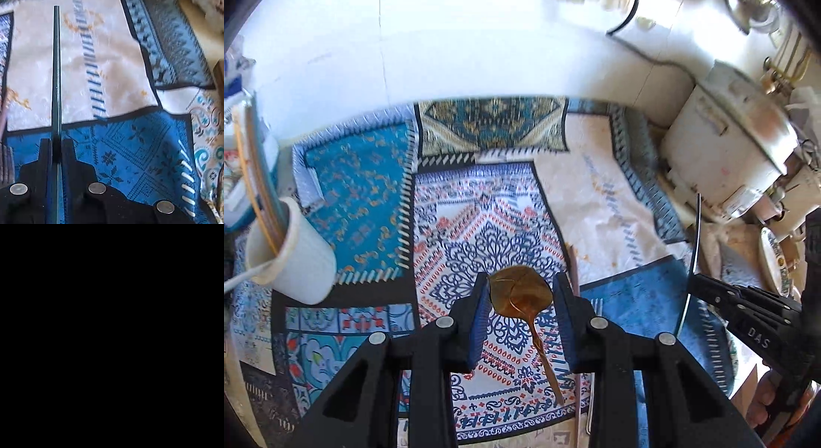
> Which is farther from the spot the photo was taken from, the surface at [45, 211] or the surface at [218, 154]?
the surface at [218, 154]
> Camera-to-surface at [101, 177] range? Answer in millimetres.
about 200mm
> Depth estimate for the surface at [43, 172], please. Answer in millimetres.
about 90mm
